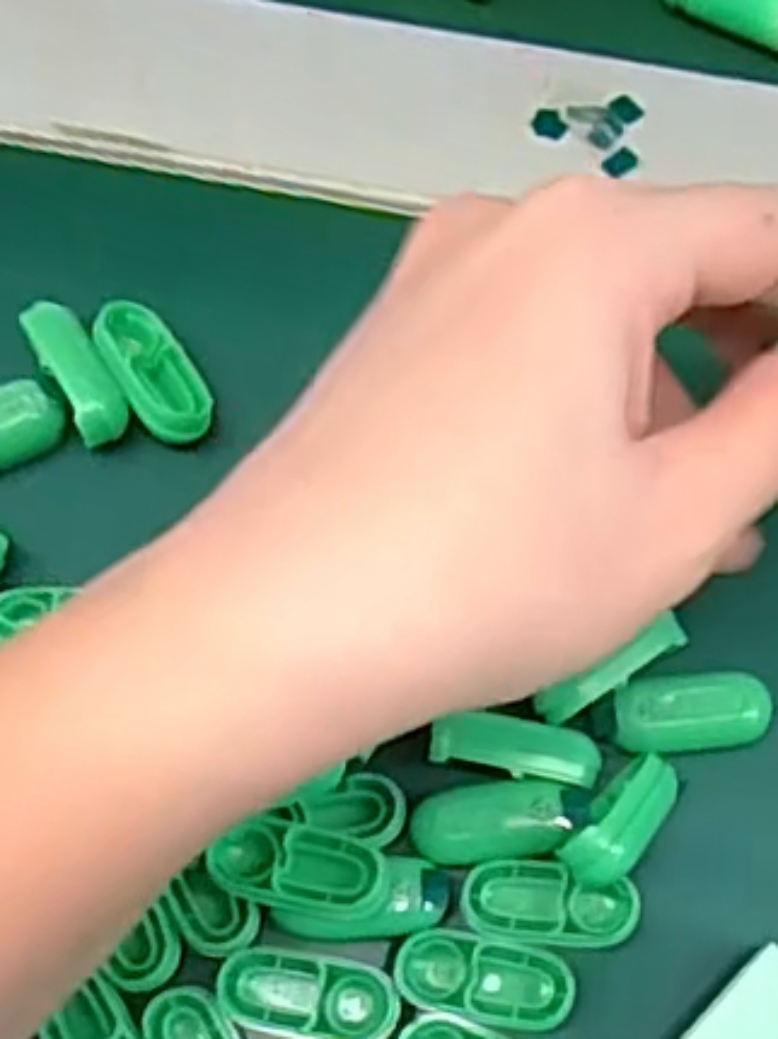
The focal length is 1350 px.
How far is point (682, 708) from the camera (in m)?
0.27
